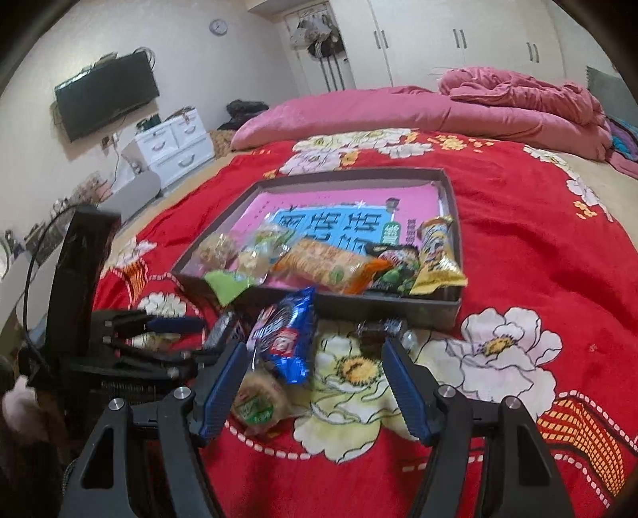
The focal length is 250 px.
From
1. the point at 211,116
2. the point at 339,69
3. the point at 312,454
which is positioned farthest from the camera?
the point at 339,69

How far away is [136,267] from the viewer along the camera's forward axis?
13.13 inches

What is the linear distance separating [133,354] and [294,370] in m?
0.11

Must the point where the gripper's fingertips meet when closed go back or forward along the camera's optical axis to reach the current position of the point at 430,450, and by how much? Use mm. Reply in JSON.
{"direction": "back", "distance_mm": 28}

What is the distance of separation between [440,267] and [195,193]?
603 mm

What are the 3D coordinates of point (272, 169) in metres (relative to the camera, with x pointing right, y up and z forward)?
(-0.096, 0.241, 0.493)

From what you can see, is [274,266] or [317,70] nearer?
[274,266]

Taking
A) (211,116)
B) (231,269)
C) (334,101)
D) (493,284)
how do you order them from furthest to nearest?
(211,116) → (334,101) → (231,269) → (493,284)

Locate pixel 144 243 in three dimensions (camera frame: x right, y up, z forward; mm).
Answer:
(-362, 74, 419)

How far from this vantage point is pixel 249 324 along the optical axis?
0.667ft

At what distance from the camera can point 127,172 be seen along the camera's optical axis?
3.394 ft

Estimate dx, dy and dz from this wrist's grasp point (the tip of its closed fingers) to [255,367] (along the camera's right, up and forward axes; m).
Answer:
(-0.039, -0.019, 0.014)

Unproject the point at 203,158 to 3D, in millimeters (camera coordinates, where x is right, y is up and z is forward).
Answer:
(-805, 864, 1468)

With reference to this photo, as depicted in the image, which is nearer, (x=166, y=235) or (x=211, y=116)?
(x=166, y=235)

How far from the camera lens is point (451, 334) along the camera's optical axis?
156mm

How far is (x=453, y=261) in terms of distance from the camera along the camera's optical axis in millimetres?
158

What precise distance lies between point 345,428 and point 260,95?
306.6cm

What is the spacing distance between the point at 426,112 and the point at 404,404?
0.70m

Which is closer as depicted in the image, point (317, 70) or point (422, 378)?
point (422, 378)

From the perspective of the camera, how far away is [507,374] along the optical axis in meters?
0.11

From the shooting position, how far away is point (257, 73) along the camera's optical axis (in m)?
2.01

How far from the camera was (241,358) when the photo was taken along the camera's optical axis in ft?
0.35

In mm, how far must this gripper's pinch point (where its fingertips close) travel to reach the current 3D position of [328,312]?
63

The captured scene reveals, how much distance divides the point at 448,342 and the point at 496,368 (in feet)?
0.13

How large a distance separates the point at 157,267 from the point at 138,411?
1.035 ft

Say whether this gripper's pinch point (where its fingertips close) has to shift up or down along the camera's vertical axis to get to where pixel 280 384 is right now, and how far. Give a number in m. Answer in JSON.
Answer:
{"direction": "down", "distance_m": 0.031}

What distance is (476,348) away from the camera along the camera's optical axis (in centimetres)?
13.0
